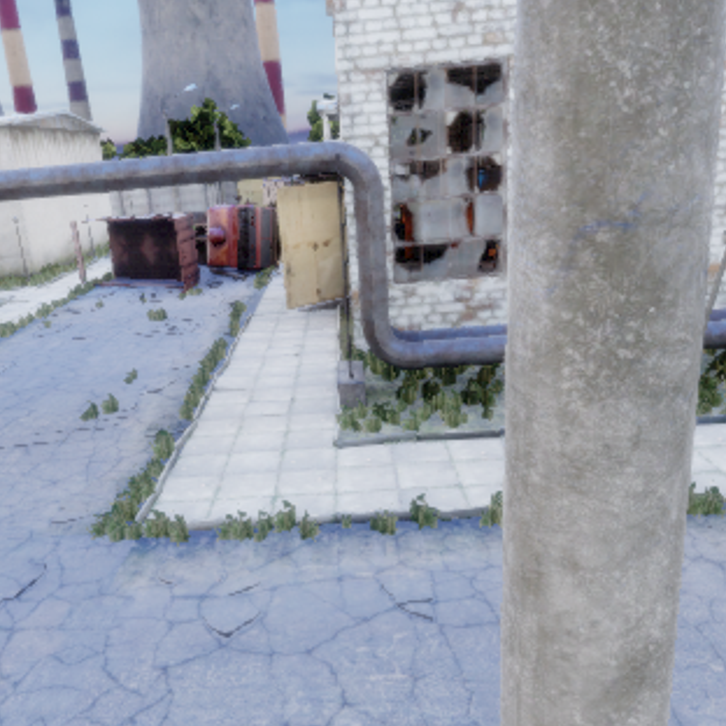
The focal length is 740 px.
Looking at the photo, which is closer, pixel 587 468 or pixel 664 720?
pixel 587 468

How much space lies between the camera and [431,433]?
1388cm

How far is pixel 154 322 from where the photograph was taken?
26.1 metres

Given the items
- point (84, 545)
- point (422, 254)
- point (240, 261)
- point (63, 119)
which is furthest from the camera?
point (63, 119)

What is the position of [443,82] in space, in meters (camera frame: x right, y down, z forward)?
(3.42, -12.40, 35.03)

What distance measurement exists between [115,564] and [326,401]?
730 cm

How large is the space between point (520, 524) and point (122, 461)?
42.9 ft

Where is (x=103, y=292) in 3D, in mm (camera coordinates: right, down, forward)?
(-12129, -3203, 33997)

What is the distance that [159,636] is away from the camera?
8347mm

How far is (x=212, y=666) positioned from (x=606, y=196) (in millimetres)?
7642

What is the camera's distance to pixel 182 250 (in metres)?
31.9

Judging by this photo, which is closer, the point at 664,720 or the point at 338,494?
the point at 664,720

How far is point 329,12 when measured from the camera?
34504 mm

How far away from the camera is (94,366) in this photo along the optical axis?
20790mm

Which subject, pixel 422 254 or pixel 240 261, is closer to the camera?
pixel 422 254

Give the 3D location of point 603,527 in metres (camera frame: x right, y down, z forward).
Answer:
(0.49, 0.34, 1.55)

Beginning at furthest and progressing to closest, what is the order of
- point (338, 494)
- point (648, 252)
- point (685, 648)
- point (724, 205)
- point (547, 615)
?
point (724, 205) > point (338, 494) > point (685, 648) > point (547, 615) > point (648, 252)

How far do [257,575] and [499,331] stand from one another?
9062 millimetres

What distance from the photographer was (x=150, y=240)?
3514cm

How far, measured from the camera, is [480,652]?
311 inches

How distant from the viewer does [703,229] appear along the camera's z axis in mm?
1466

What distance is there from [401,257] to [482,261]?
155 inches

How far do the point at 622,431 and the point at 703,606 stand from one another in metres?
8.28
